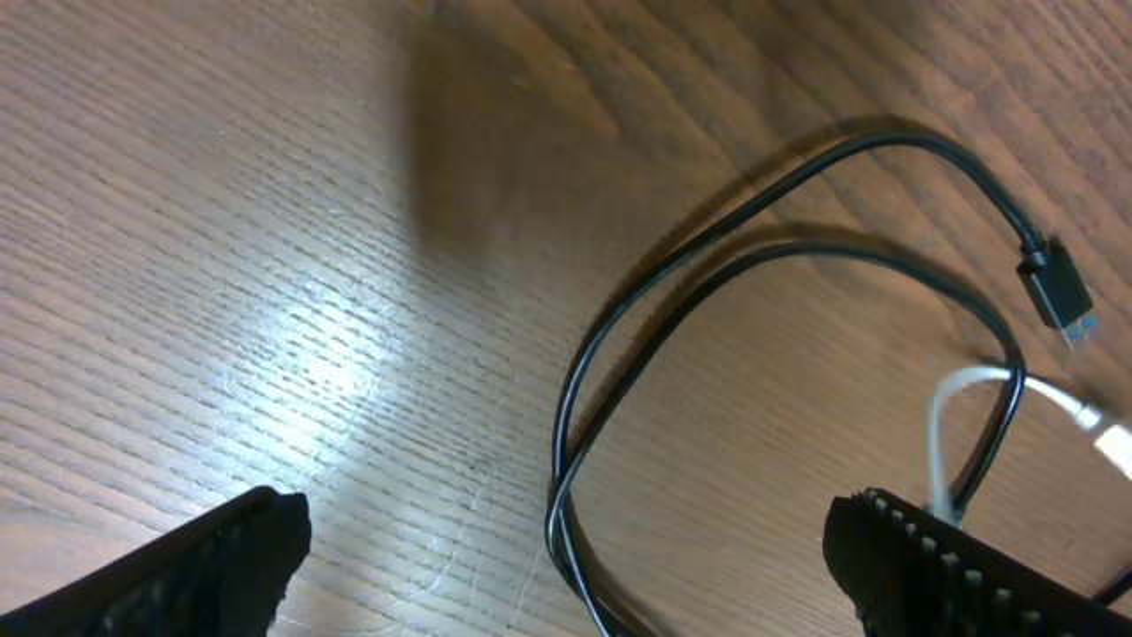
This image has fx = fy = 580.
Operator: Checking: how far is the plug at (1047, 271) from my camera right now? Reply in plain English.
Robot: I'd estimate 19.5 cm.
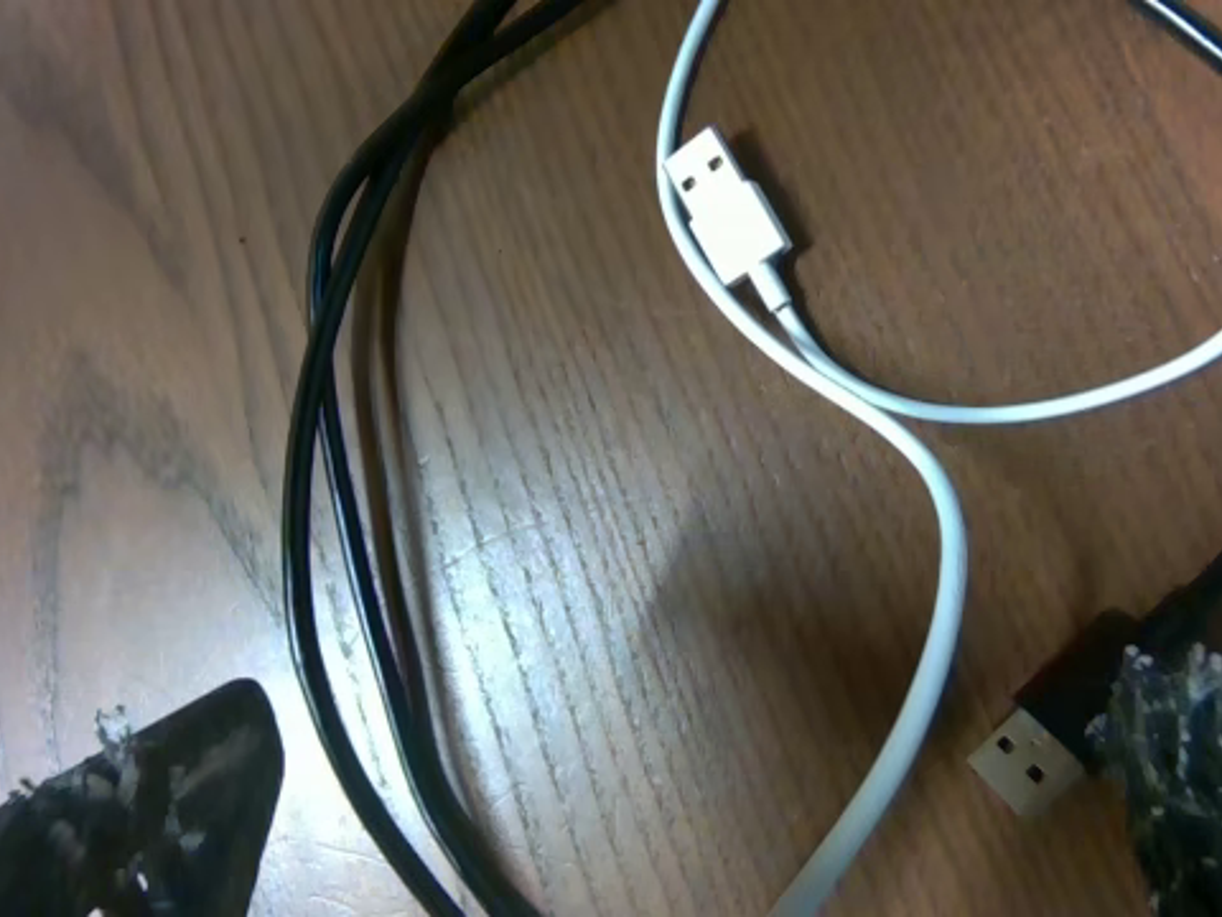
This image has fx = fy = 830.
Operator: Checking: how far is the plug at (737, 227) from my camera right now? Reply in plain English.
Robot: I'd estimate 14.6 cm.
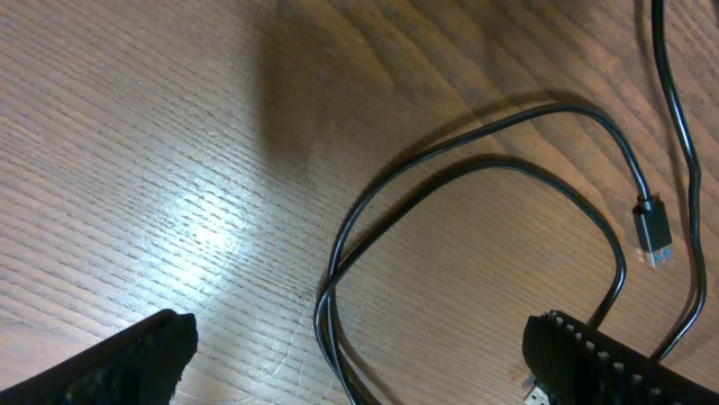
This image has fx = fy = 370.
Operator: Checking: how far is the plug at (649, 213) from my camera right now? Reply in plain English.
Robot: I'd estimate 19.9 cm.
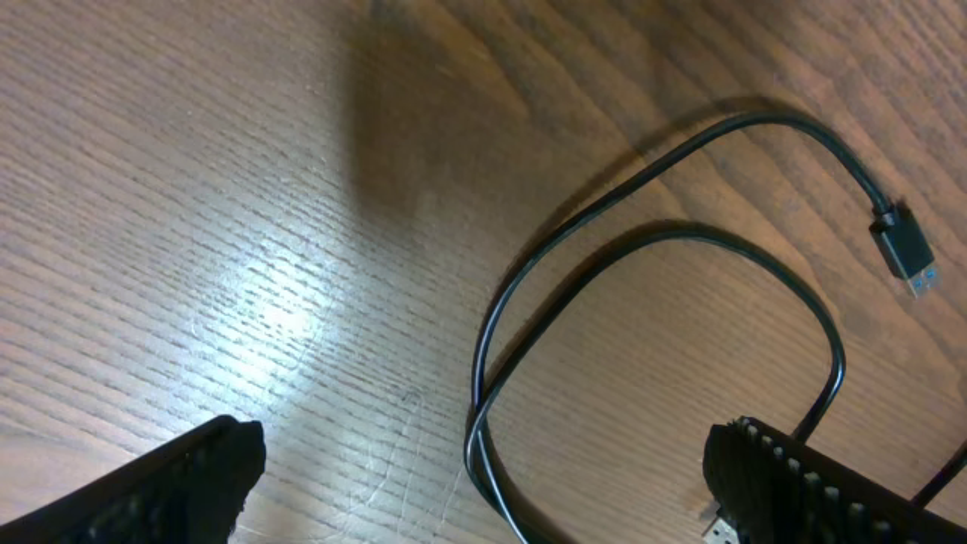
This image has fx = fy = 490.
Operator: Checking: how far is the plug at (898, 234) from my camera right now? Reply in plain English.
Robot: I'd estimate 19.5 cm.
